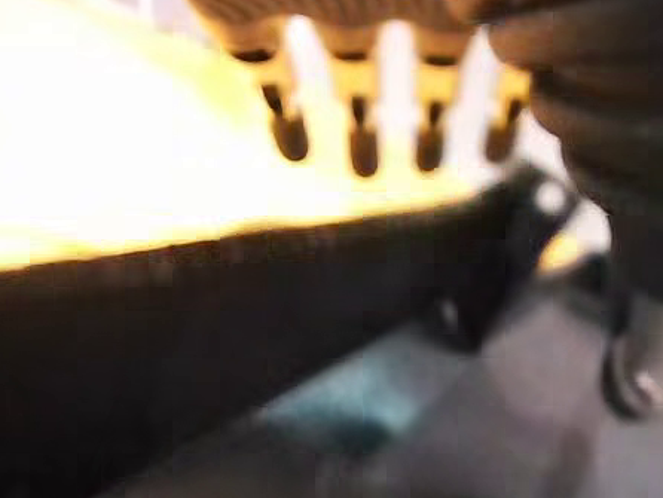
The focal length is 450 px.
1. Does pixel 344,58 appear deeper in the image than pixel 34,124?
No.
2. Please report the distance between the lens and pixel 140,250. A rough figure will do. Say it as you would aloud.
Seventy-eight millimetres.
3. Estimate how far from the lens pixel 324,497 is. A rough figure will do. Say it as you would aloud.
One hundred six millimetres.
4. Is the gap between the camera and pixel 11,127 smaller than 420 millimetres?
Yes.
5. Is pixel 636,81 farther from the camera than pixel 192,308, or is it the other way around?
Pixel 192,308.
6. How far do you reckon pixel 324,497 is from pixel 192,308? A rough figure will do. Say it as you would aloud.
Fifty-five millimetres.
